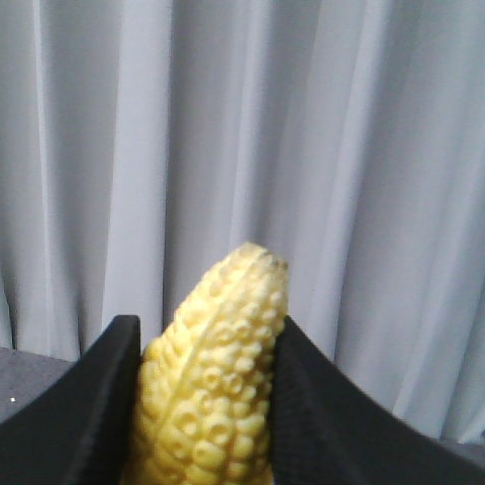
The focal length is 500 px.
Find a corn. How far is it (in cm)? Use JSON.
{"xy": [200, 433], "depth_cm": 8.5}
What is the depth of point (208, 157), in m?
0.652
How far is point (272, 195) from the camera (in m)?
0.644
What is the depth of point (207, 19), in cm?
58.4
